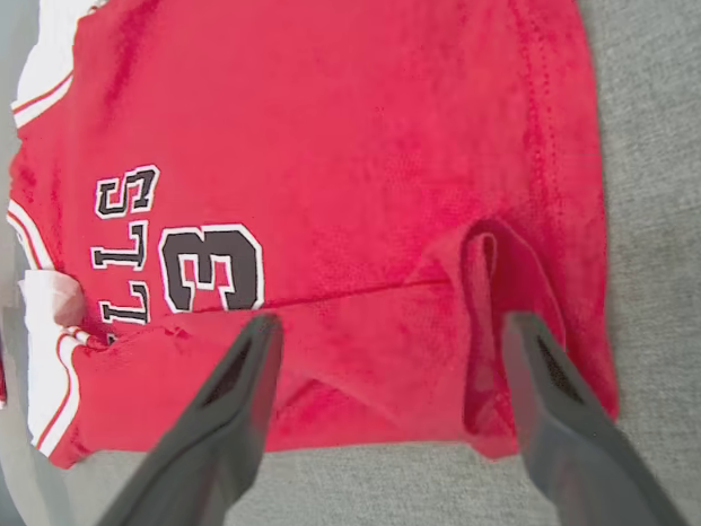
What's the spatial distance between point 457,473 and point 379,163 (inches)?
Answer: 4.0
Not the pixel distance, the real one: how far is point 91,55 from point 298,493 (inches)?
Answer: 9.8
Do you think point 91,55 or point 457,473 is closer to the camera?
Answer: point 457,473
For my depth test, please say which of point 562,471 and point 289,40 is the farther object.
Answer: point 289,40
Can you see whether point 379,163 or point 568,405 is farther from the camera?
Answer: point 379,163
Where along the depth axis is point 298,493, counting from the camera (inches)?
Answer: 9.0
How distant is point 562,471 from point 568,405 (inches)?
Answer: 0.4
